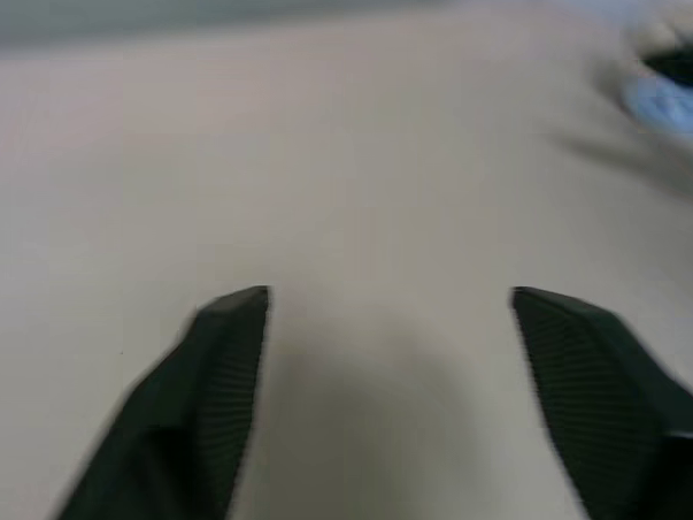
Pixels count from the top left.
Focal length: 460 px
The depth at the surface at (584, 350) is 7cm.
From the lens, the surface at (232, 474) is about 7cm away.
Between the surface at (613, 376) and the surface at (254, 366), the one that lies farther from the camera is the surface at (254, 366).
The distance between the lens and the surface at (228, 344) is 7cm.
The surface at (669, 123) sits 36cm from the camera.
The surface at (613, 334) lies at roughly 7cm from the camera.
